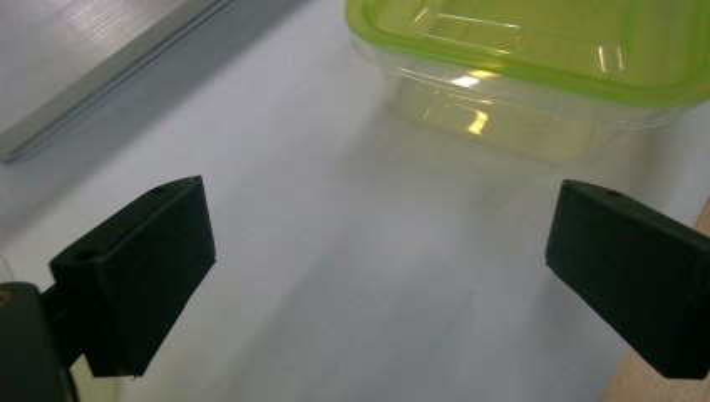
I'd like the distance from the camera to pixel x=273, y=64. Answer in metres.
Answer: It's about 0.190 m away.
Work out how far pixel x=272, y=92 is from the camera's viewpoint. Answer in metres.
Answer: 0.180 m from the camera.
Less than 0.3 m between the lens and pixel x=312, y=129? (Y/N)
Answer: Y
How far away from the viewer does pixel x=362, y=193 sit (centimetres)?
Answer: Its depth is about 14.7 cm.
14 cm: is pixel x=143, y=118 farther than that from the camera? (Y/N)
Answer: Y
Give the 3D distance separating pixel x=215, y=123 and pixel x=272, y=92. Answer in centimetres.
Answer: That's roughly 3.1 cm.
